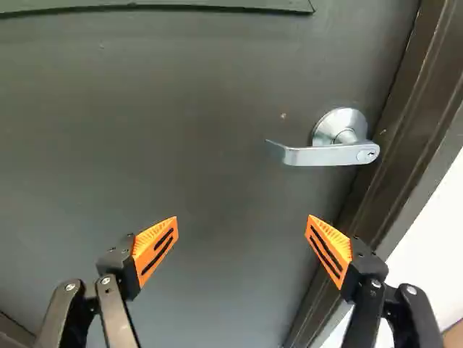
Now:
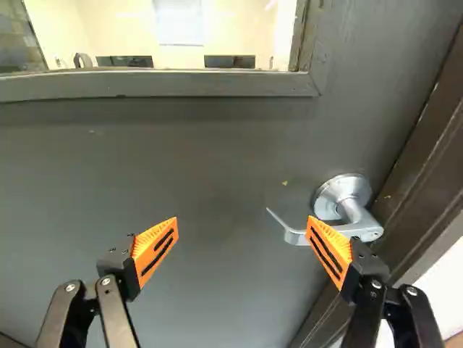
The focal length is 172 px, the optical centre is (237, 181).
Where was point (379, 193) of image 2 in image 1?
[375, 133]
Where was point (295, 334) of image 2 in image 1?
[295, 317]
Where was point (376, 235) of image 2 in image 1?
[372, 155]
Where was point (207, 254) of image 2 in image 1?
[205, 202]
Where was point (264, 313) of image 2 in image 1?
[263, 285]
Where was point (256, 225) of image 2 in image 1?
[255, 167]
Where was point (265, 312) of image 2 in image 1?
[264, 284]
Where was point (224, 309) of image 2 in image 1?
[222, 276]
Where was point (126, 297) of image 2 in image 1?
on the gripper
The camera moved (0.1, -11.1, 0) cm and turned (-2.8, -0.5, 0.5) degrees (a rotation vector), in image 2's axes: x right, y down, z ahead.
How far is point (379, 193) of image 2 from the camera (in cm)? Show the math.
Same point in image 1: (375, 133)
Lens distortion: small
Without the rotation = (375, 133) rotated by (2.8, 0.5, -0.5) degrees = (379, 122)
Parallax in y = 122 - 193 = -71 px
Pixels from centre = 122 - 181 = -59 px
Depth = (focal length * move down - pixels from centre * move ahead) / parallax = (172 * (-11.1) - (-59) * 0) / (-71) = (-1909.2 - 0) / (-71) = -1909.2 / (-71) = 26.9 cm
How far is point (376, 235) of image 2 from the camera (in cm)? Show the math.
Same point in image 1: (372, 155)
Lens distortion: small
Without the rotation = (372, 155) rotated by (2.8, 0.5, -0.5) degrees = (375, 145)
Parallax in y = 145 - 235 = -90 px
Pixels from centre = 145 - 181 = -36 px
Depth = (focal length * move down - pixels from centre * move ahead) / parallax = (172 * (-11.1) - (-36) * 0) / (-90) = (-1909.2 - 0) / (-90) = -1909.2 / (-90) = 21.2 cm
